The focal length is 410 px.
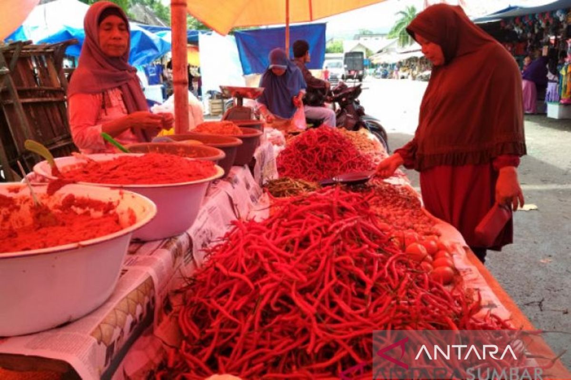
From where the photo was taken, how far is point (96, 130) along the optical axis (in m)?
2.05

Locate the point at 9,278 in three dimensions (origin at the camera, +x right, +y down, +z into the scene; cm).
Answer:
(-48, 15, 70)

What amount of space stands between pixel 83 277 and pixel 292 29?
11.3m

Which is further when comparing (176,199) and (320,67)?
(320,67)

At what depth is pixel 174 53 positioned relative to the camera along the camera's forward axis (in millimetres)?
2227

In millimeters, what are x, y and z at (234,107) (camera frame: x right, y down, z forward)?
(-408, -663, 3240)

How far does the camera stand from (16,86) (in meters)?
5.10

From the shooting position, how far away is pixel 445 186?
2326 mm

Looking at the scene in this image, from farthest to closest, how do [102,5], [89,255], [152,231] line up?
[102,5], [152,231], [89,255]

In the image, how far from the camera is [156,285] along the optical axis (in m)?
1.13

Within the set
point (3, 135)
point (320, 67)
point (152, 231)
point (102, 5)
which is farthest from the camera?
point (320, 67)

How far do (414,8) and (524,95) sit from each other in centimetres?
6720

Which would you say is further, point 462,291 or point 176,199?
point 462,291

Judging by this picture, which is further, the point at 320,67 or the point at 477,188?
the point at 320,67

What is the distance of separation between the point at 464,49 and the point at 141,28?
33.5ft

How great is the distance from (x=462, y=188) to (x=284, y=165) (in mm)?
1606

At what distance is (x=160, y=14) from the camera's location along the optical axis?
27.6m

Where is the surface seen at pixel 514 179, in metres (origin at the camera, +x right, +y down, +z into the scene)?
(1.16, -0.05, 2.05)

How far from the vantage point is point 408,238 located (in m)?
1.86

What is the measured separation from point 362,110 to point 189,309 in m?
6.00

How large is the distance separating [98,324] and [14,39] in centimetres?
1049

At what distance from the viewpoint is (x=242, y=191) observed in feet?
7.43

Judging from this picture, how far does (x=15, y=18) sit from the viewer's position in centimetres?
443
